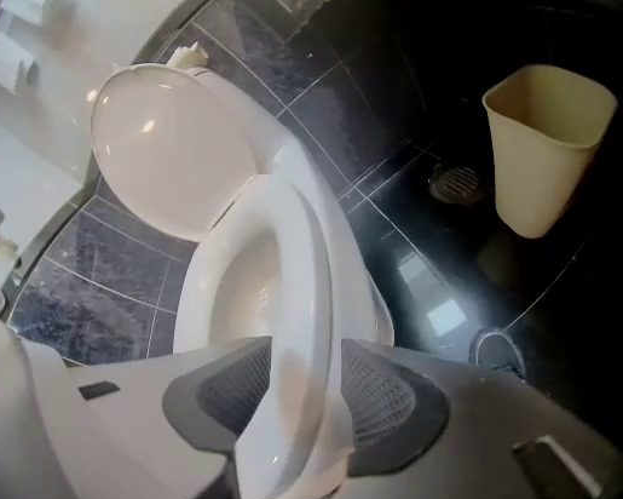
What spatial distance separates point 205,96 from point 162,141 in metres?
0.13

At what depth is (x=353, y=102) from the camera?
1.699 feet

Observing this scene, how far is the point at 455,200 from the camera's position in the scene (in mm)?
459

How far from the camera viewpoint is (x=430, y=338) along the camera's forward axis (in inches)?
14.83

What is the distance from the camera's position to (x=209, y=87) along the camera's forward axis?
24.5 cm

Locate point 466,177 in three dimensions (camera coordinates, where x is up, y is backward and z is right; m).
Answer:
(0.223, -0.454, 0.486)

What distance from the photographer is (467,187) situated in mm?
443

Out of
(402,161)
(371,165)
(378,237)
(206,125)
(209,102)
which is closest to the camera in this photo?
(209,102)

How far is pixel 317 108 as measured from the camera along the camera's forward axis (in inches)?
20.11

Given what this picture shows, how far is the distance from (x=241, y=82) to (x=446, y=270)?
77.6cm

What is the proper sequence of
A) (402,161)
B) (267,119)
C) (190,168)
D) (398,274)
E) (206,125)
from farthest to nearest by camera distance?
(402,161)
(398,274)
(267,119)
(190,168)
(206,125)

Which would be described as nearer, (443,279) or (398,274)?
(443,279)

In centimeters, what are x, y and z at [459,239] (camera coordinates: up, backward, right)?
(2.7, -41.8, 39.8)

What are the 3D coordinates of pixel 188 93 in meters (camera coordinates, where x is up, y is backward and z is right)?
(0.298, -0.241, -0.233)

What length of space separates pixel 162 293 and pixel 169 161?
18.20 inches

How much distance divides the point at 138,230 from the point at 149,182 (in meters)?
0.40

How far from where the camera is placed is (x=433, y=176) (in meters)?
0.53

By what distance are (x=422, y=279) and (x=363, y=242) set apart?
23.2 centimetres

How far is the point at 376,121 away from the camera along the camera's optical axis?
58.1cm

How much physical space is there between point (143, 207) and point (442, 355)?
80.5 centimetres

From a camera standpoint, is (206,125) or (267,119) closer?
(206,125)

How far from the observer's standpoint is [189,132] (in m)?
0.29

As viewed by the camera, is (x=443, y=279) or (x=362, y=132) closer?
(x=443, y=279)
